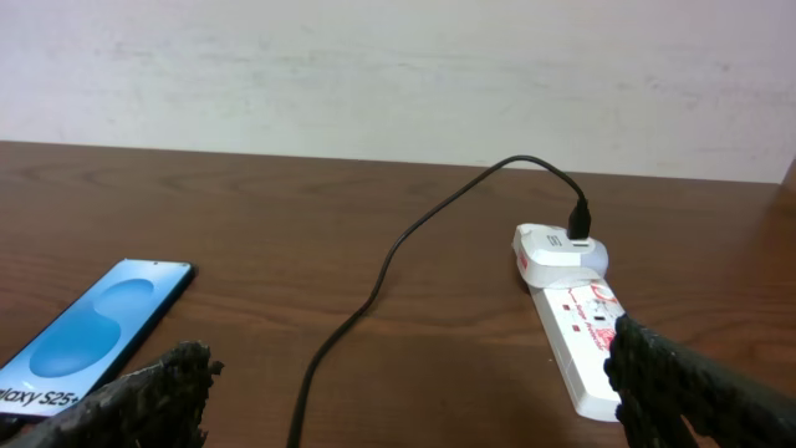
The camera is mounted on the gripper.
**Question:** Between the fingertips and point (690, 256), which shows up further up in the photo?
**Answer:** Point (690, 256)

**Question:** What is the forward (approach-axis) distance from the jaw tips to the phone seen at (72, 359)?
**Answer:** Roughly 0.138m

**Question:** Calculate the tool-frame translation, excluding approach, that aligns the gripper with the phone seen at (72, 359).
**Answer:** Left by 0.222m, down by 0.129m

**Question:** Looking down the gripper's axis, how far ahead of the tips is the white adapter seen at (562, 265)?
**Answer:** Roughly 0.206m

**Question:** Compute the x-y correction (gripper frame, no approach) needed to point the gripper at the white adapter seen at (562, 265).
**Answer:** Right by 0.132m, down by 0.093m

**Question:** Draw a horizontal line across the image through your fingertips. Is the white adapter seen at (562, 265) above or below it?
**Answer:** Above

